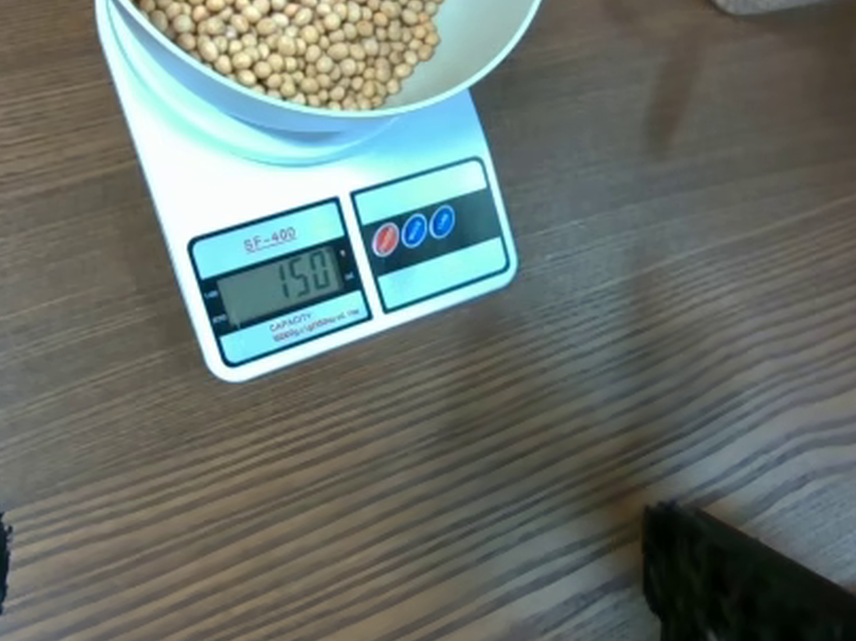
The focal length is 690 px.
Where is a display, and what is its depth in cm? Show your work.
Position in the image: (294, 281)
Edges: (223, 304), (337, 268)
Span in the image = √((337 − 223)² + (304 − 268)²) = 120 px
True span ≈ 5.1 cm
Depth = focal length × true span / span in the image = 690 × 5.1 / 120 = 29.3 cm
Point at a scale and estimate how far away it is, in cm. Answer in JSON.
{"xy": [328, 249], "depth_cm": 29.6}
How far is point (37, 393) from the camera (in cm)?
27.6
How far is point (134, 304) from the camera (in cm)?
29.0
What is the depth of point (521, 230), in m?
0.345
